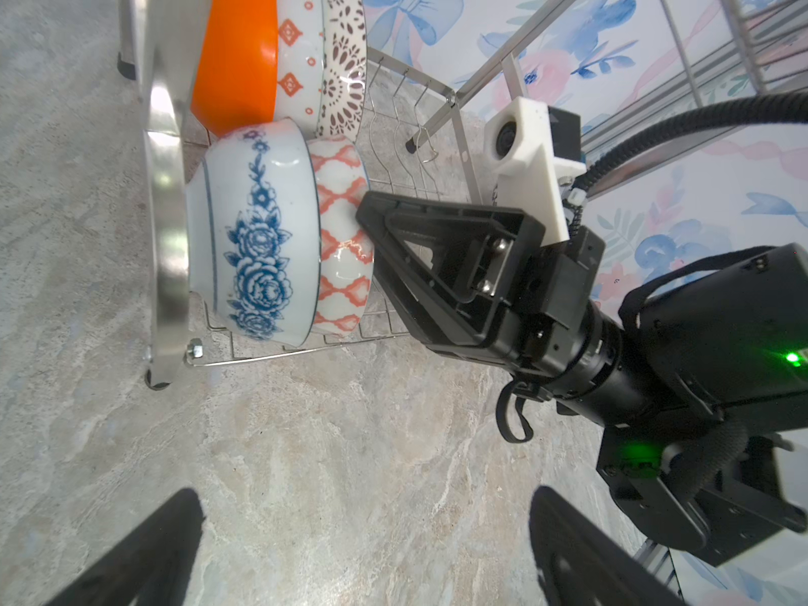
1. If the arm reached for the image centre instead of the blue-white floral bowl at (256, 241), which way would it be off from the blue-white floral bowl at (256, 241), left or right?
right
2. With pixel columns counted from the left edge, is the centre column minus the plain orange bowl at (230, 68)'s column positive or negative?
positive
